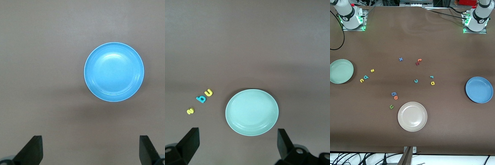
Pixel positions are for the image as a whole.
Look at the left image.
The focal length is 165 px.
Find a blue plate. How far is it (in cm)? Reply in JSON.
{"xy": [114, 72], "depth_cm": 55.9}
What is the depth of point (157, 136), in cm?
59.8
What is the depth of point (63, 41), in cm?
54.7
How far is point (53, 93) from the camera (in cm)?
57.3
